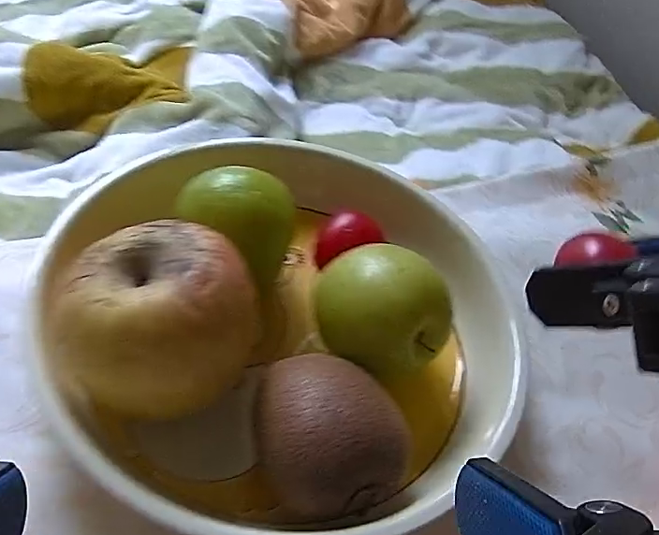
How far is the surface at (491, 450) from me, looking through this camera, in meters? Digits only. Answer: 0.237
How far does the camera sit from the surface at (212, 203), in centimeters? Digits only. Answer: 26.9
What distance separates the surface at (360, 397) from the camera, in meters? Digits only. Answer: 0.231
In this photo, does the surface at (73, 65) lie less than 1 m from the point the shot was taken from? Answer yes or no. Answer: Yes
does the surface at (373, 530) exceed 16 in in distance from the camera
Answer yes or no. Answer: No
